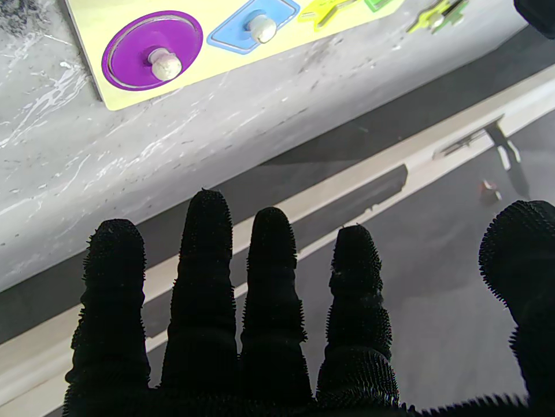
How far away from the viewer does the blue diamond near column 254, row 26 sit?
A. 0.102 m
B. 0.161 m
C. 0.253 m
B
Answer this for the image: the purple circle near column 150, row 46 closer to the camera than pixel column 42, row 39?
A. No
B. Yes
A
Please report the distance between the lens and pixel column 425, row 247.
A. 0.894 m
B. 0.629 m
B
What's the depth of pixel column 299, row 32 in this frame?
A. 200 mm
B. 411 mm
A
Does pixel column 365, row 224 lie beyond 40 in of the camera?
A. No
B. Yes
A
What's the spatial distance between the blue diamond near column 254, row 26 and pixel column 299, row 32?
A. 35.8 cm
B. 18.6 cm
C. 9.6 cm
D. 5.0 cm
D
